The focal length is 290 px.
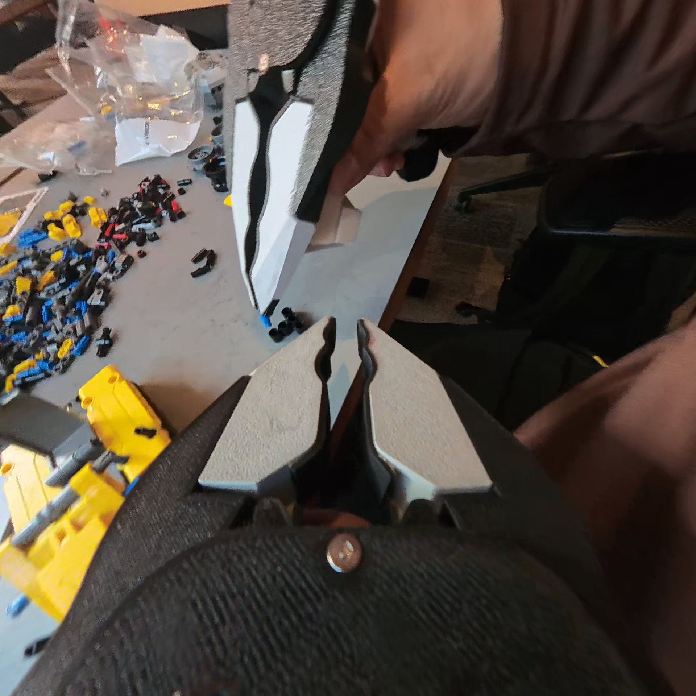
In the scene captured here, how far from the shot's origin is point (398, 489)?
7.0 cm

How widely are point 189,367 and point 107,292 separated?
12.8 centimetres

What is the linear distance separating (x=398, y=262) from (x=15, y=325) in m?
0.327

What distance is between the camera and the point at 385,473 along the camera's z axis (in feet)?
0.229

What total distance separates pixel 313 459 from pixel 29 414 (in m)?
0.160

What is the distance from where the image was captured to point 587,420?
0.143 m

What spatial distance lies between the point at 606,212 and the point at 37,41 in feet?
7.206

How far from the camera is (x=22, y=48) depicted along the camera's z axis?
47.62 inches

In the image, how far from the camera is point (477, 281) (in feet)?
3.288

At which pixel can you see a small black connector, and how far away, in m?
(287, 326), 0.195 m

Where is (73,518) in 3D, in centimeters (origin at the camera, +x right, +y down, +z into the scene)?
(-10.5, 6.5, 11.2)

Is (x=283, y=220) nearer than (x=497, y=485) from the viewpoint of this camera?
No

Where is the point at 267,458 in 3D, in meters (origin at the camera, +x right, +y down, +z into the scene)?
(-0.019, 0.026, 0.070)

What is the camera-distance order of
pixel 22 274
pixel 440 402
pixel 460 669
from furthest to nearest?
pixel 22 274 > pixel 440 402 > pixel 460 669

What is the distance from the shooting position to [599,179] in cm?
21.8

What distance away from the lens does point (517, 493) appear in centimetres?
6.2

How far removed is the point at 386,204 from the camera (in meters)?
0.248

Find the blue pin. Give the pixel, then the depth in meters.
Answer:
[265, 320], 0.185 meters

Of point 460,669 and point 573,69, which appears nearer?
point 460,669
